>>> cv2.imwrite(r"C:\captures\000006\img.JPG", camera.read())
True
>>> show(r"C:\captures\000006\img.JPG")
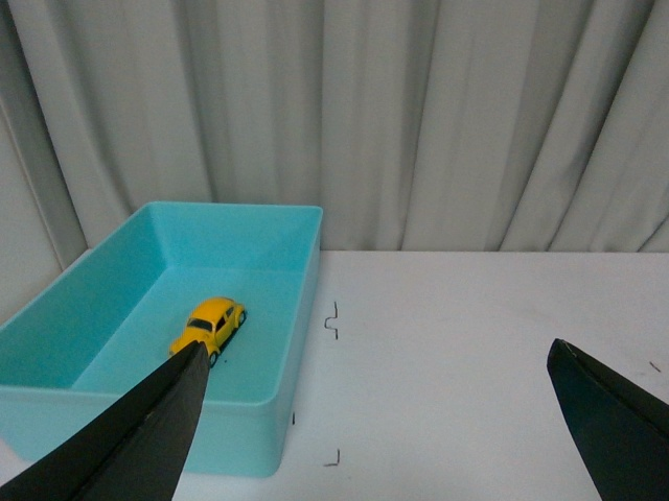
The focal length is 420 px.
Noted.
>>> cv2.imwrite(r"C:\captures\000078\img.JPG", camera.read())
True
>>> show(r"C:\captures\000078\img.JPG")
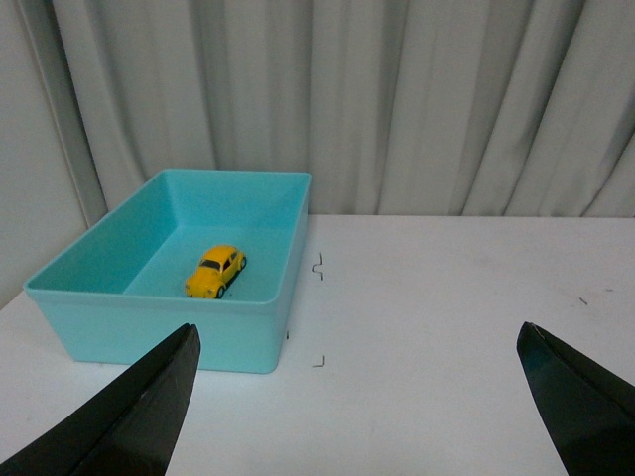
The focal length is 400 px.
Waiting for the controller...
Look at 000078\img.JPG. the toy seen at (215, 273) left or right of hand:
left
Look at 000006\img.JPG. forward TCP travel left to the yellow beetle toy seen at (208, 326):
248 mm
